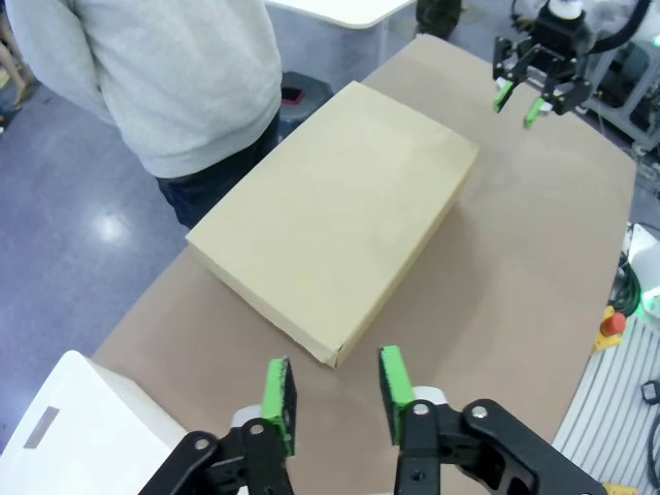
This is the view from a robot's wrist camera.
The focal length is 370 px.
Question: Could you estimate how far the spot at pixel (328, 239) is from the camera in centimeters? Answer in JSON.
Answer: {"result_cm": 40.9}

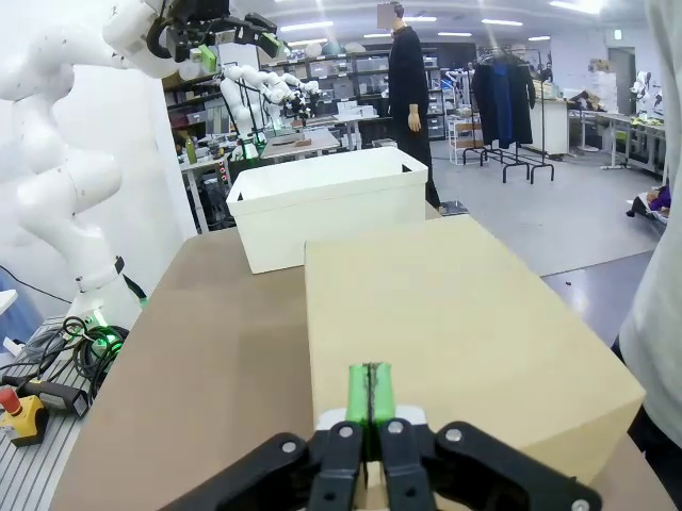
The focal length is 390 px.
Question: Could you estimate how far the spot at pixel (368, 23) is from the camera in centimeters? Answer in JSON.
Answer: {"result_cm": 468.3}

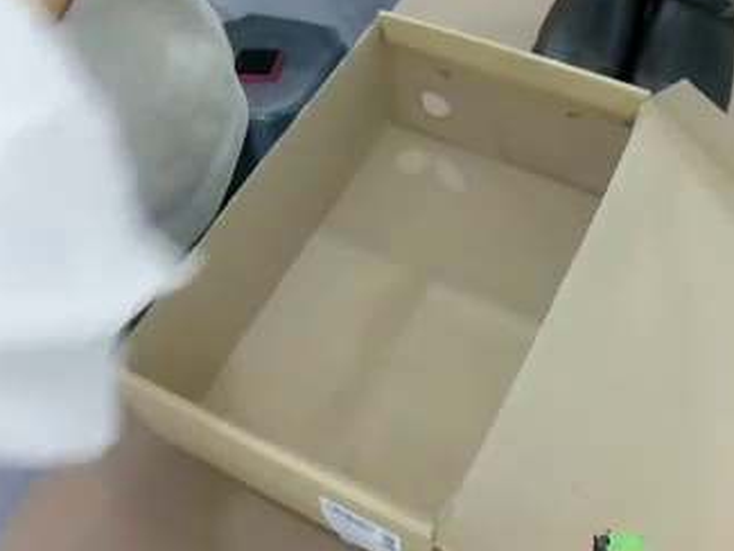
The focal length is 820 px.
Question: Could you estimate how far the spot at pixel (220, 260) is from the camera in centimeters? Answer in JSON.
Answer: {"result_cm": 52.6}

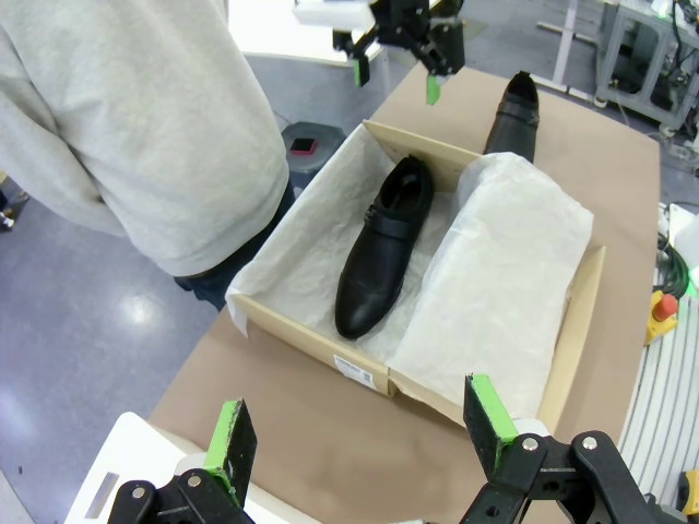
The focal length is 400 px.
Question: Could you estimate how far the spot at pixel (96, 86) is from the camera in centimeters? Answer in JSON.
Answer: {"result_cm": 37.7}

